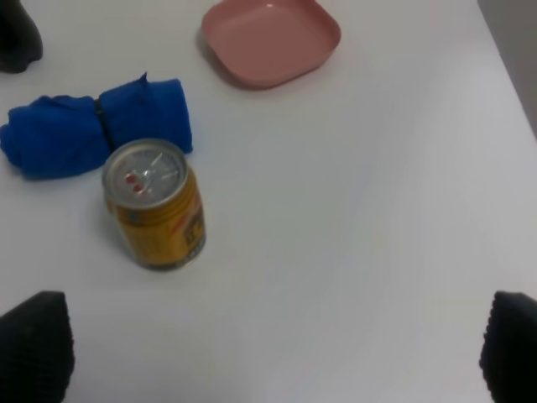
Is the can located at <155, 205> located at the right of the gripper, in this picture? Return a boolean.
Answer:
False
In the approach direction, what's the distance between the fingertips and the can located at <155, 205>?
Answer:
219 mm.
